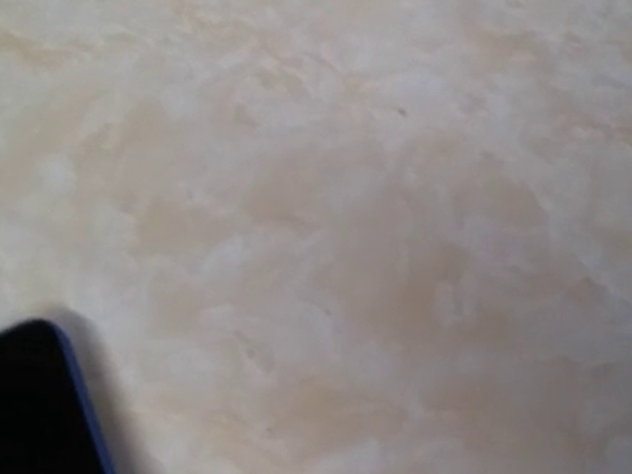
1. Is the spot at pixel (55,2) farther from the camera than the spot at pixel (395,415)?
yes
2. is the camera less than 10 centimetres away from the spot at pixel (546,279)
no
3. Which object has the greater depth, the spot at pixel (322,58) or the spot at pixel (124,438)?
The spot at pixel (322,58) is farther.
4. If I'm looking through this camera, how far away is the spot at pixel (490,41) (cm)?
Maybe 29.6 centimetres.
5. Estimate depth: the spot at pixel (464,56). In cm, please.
Somewhere near 29.4 centimetres.
